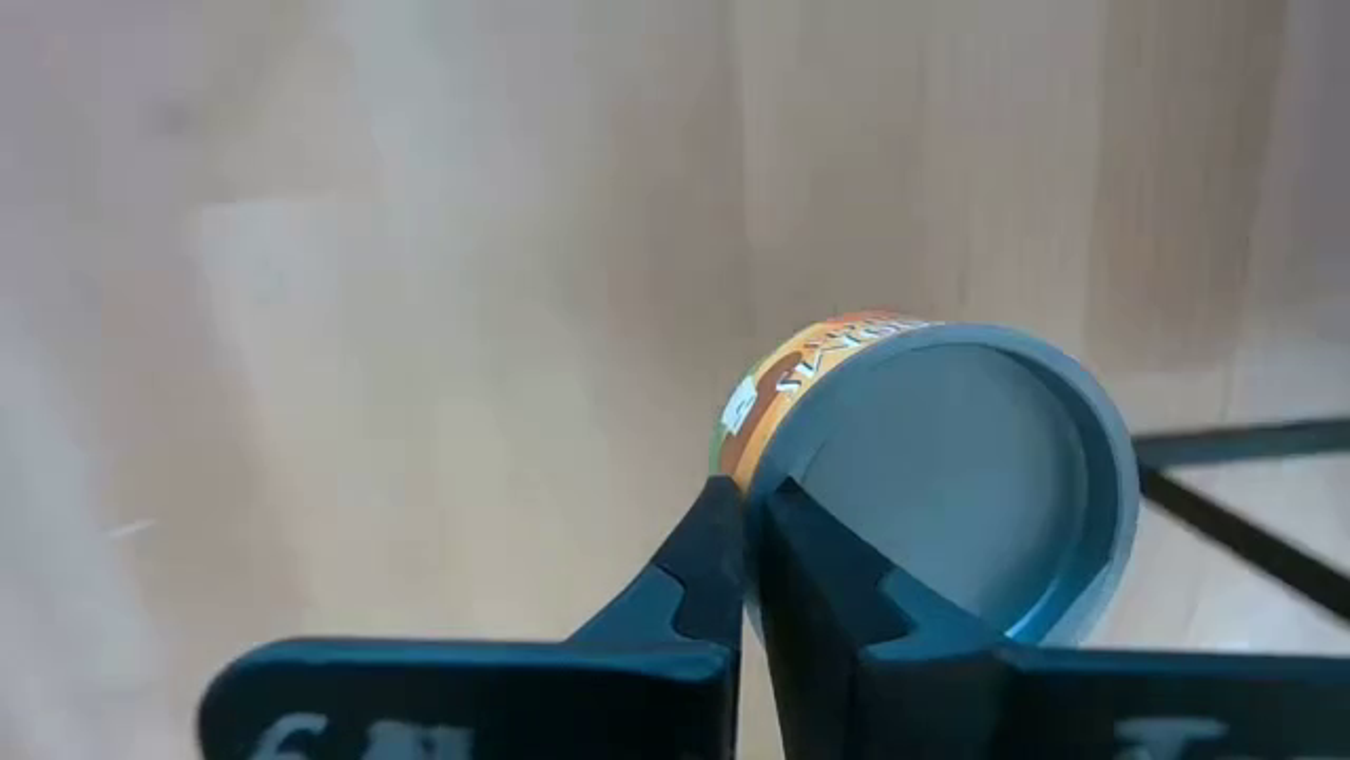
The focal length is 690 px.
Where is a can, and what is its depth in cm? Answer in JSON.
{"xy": [950, 433], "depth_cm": 11.8}
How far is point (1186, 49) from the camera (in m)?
0.17
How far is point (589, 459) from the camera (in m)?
0.19
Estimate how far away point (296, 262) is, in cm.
17.4
